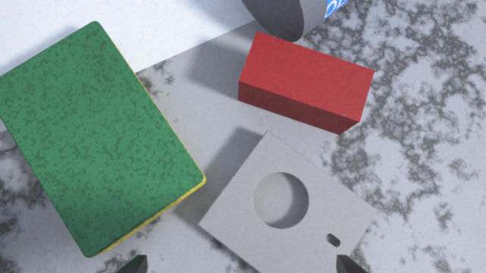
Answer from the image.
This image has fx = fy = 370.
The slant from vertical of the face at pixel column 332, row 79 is 90°.
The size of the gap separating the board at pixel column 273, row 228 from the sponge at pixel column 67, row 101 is 1 cm.
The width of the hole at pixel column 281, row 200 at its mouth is 3 cm.
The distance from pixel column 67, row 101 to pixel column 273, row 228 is 12 cm.
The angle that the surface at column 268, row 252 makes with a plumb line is 90°.
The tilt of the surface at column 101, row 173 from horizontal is 0°.
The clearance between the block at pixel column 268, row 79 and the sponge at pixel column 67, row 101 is 4 cm.
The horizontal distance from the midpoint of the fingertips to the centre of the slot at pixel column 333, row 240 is 5 cm.
